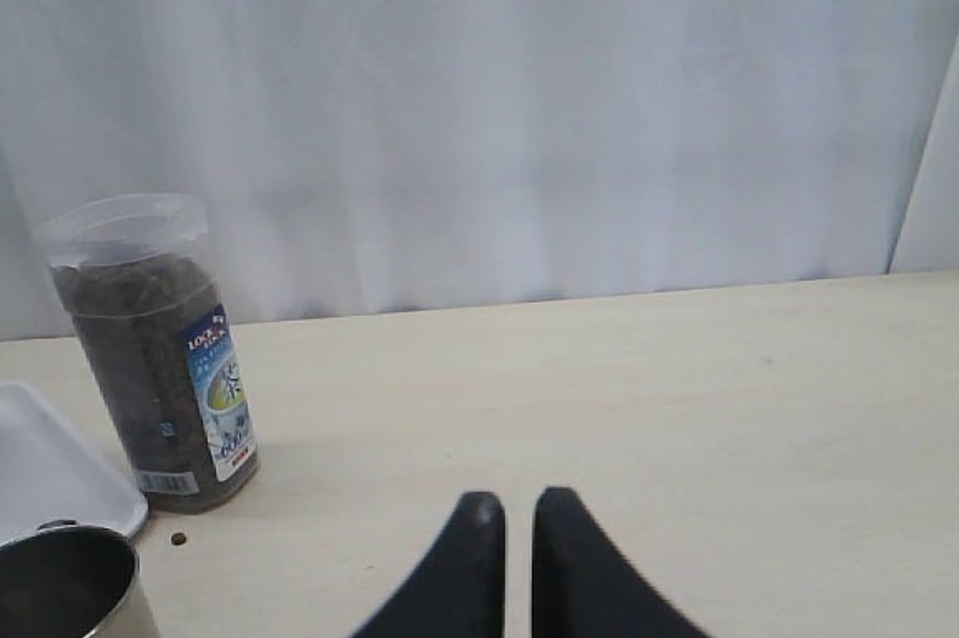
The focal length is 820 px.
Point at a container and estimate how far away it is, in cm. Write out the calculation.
Location: (157, 354)
Edges: (111, 198), (210, 508)
Span in the image = √((210 − 111)² + (508 − 198)²) = 325 px
Actual span ≈ 18.3 cm
Depth = focal length × actual span ÷ span in the image = 820 × 18.3 ÷ 325 = 46.2 cm
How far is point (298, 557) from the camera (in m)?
0.438
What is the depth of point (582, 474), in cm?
48.2
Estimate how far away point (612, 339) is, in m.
0.637
